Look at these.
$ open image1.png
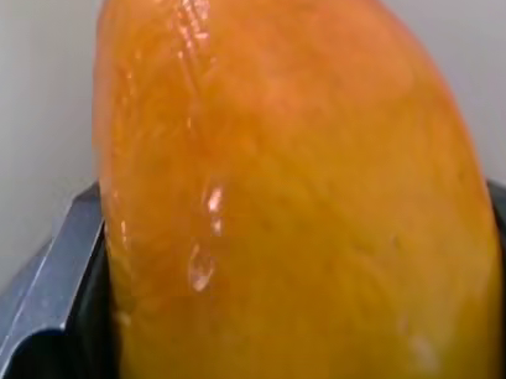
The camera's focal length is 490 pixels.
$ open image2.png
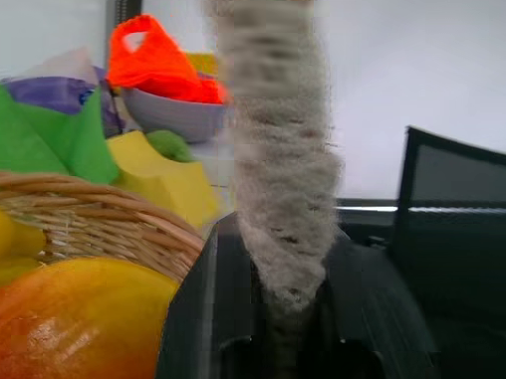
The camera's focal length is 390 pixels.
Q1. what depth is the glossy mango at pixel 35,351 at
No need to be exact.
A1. 4 inches.

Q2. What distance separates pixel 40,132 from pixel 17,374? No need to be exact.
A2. 14 inches.

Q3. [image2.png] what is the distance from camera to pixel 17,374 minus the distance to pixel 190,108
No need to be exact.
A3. -12 inches.

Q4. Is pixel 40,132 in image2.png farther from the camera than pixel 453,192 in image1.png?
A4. Yes.

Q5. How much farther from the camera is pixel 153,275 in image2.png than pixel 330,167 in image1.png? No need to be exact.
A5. 3 inches.

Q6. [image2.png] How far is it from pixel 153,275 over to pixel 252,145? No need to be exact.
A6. 3 inches.

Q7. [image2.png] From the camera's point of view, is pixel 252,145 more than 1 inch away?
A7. Yes.

